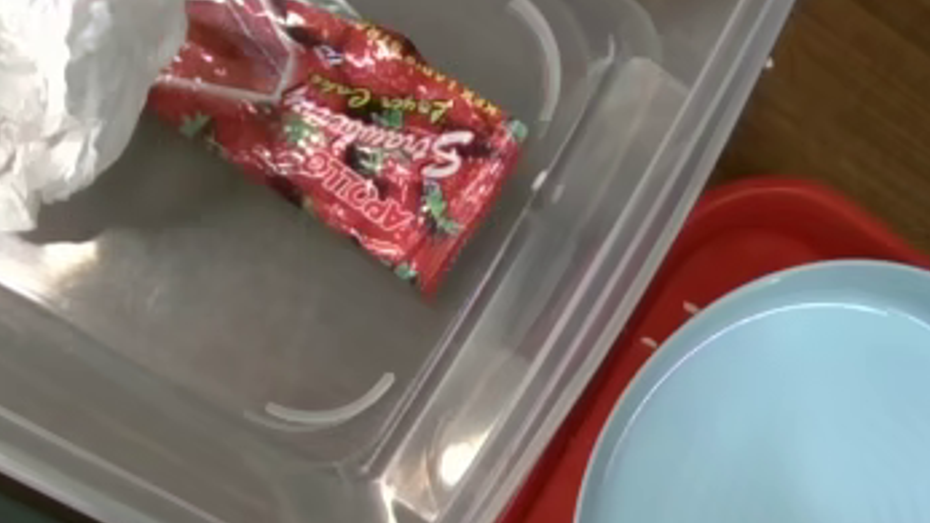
In the picture, would the light blue plate located at column 837, row 502 be moved right or left to get to the red wrapper?
=> left
In this gripper camera view, is the red wrapper too wide to fit between fingers that open to 120 millimetres?
=> No
with the red wrapper as reference, is the light blue plate located at column 837, row 502 up or down in the image
=> down
